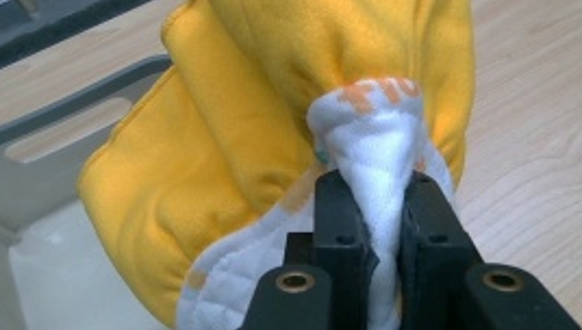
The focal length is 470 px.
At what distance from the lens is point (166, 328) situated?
310 mm

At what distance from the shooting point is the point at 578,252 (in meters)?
0.305

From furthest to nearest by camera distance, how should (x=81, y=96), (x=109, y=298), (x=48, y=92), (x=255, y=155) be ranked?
(x=48, y=92), (x=109, y=298), (x=81, y=96), (x=255, y=155)

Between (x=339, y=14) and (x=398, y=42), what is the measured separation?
0.048 ft

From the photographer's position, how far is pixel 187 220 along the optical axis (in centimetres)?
16.7

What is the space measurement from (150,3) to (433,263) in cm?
46.0

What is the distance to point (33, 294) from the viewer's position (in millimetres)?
332

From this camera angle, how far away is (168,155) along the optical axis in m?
0.184

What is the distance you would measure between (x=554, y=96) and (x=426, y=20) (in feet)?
0.991

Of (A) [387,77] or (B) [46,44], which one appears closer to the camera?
(A) [387,77]

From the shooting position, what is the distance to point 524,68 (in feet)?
1.270

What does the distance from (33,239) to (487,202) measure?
1.082ft

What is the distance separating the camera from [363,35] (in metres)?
0.097

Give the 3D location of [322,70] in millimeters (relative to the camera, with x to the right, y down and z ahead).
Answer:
(7, -20, 102)

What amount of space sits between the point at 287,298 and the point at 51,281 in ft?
1.052

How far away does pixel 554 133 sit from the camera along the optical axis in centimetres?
35.3

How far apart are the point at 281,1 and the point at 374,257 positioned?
56 mm

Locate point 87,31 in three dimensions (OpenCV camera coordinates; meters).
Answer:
(-0.191, -0.126, 0.463)

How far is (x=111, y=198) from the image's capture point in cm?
18.2

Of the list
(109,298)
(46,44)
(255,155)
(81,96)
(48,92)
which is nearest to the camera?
(255,155)

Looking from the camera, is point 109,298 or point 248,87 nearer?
point 248,87

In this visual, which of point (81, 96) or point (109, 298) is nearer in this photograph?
point (81, 96)

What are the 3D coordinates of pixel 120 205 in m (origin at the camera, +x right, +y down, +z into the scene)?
(-0.064, 0.015, 0.181)
